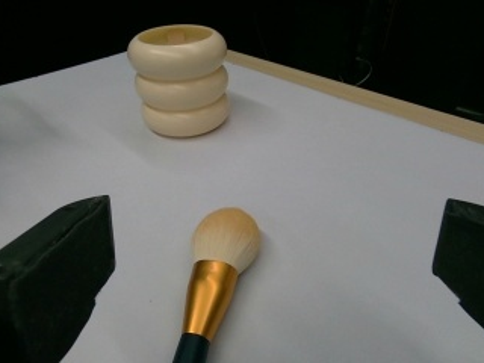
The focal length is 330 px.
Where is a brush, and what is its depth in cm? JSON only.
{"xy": [226, 238], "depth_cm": 21.6}
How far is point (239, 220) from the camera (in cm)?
22.7
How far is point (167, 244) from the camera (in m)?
0.25
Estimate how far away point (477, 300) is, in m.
0.07
